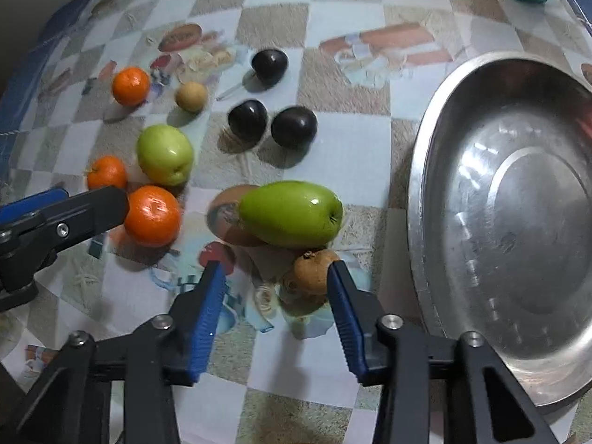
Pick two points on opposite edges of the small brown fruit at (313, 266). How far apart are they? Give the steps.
Real size: about 2.3 cm
Edge pixels: (304, 292), (320, 250)
Size in pixels = sqrt((320 - 304)^2 + (292 - 250)^2) = 45 px
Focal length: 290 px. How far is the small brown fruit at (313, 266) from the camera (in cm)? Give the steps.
Distance from the camera = focal length * real size / size in pixels = 290 * 2.3 / 45 = 14.8 cm
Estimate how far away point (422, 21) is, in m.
0.19
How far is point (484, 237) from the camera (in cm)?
13.8
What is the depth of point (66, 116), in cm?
27.9
